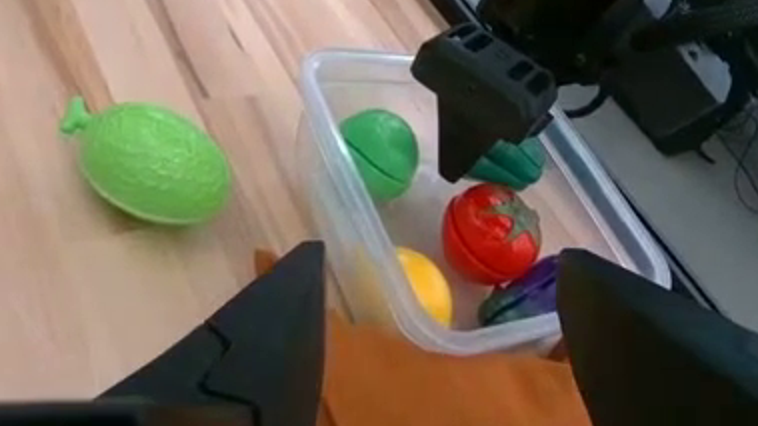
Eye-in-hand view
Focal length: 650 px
further back: the red tomato at column 491, row 231 or the light green fruit at column 149, row 163: the red tomato
est. length of the light green fruit at column 149, row 163: 8.3 centimetres
width of the light green fruit at column 149, row 163 in scene: 5.1 centimetres
